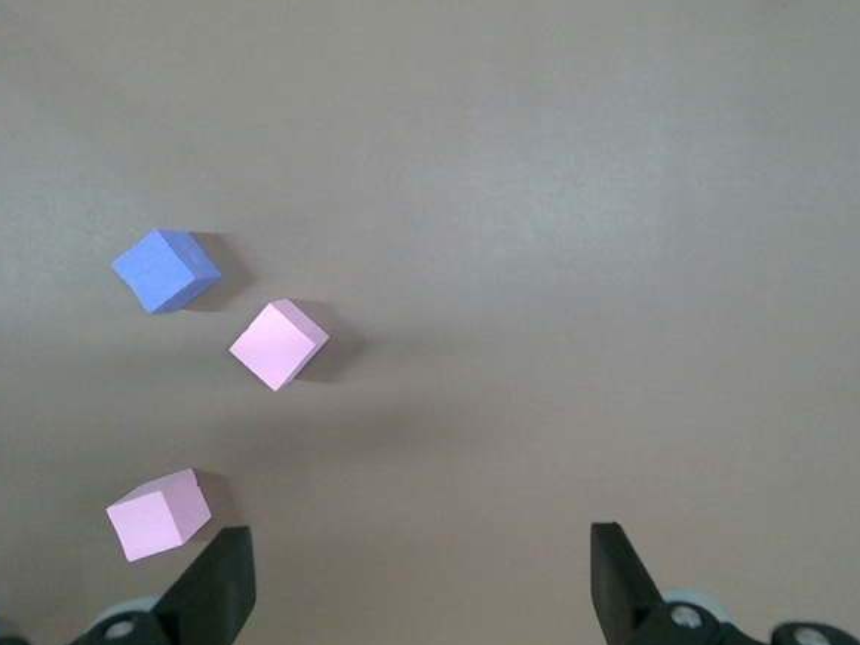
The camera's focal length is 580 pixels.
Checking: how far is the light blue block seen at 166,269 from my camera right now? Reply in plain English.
The z-distance from the camera to the light blue block seen at 166,269 is 0.532 metres.
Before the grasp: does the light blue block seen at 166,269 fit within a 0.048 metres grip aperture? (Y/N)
N
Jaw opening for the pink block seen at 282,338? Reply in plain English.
The span of the pink block seen at 282,338 from edge to edge is 0.064 metres.
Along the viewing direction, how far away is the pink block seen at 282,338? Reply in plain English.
The camera sees the pink block seen at 282,338 at a depth of 0.536 metres.
